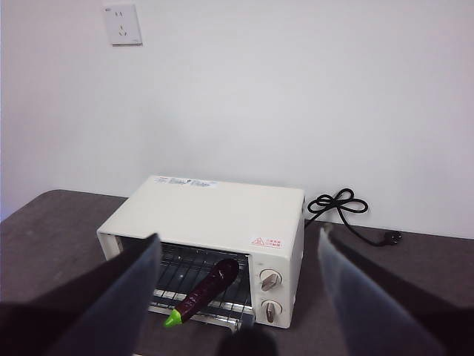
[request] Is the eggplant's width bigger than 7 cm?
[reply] Nope
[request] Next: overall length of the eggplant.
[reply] Roughly 15.5 cm
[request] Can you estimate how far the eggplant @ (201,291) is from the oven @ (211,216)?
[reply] Roughly 13.5 cm
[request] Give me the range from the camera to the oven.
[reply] Roughly 63.3 cm
